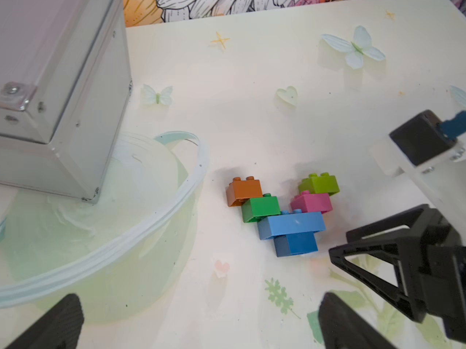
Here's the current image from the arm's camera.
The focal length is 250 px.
Input: What distance is the green brick at column 318, row 183 from the robot's fingertips? No need to be exact.
Output: 0.25 meters.
